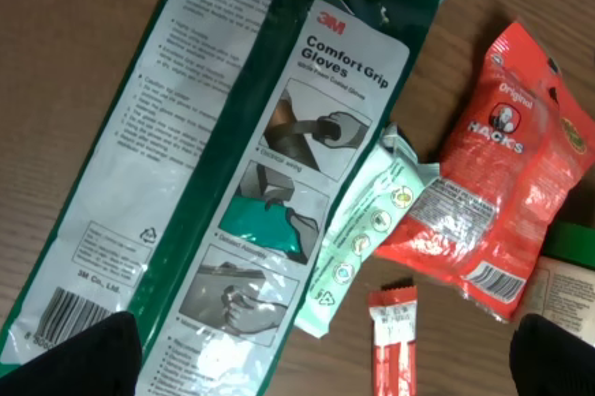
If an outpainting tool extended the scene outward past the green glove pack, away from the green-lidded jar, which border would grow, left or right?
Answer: left
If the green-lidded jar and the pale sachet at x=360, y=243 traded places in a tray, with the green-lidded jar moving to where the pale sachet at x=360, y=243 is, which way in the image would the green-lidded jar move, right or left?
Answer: left
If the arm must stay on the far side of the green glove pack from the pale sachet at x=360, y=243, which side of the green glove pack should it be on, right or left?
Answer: left
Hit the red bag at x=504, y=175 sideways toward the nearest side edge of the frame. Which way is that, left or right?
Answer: right
